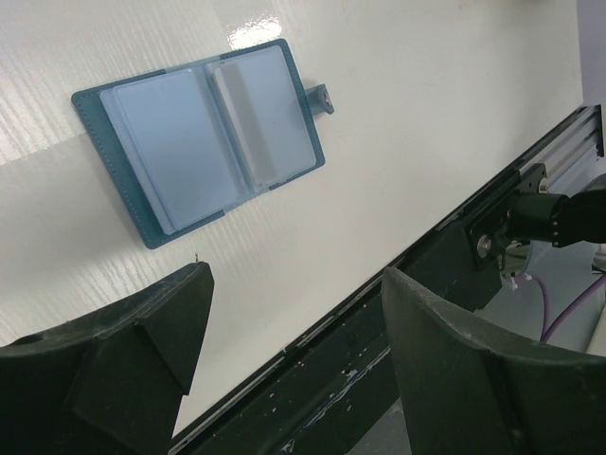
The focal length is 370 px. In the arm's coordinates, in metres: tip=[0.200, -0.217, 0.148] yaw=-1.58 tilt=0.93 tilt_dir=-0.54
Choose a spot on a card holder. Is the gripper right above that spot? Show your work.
Card holder: at (209, 133)
Spot straight below the gripper: (193, 233)
Error right in the picture ≈ 0.011 m
Error up in the picture ≈ 0.069 m
Picture right, in the arm's axes = (cos(yaw), sin(yaw)) = (cos(-1.58), sin(-1.58)) = (-0.009, -1.000)
Picture up, in the arm's axes = (-sin(yaw), cos(yaw)) = (1.000, -0.009)
Move = error right × picture right + error up × picture up = 0.011 × (-0.009, -1.000) + 0.069 × (1.000, -0.009) = (0.069, -0.012) m
Target = tip + move = (0.200, -0.217) + (0.069, -0.012) = (0.269, -0.229) m
Distance to move = √(0.069² + (-0.012)²) = 0.070 m
Lined up (within 0.02 m)? 0.070 ≥ 0.02, so no
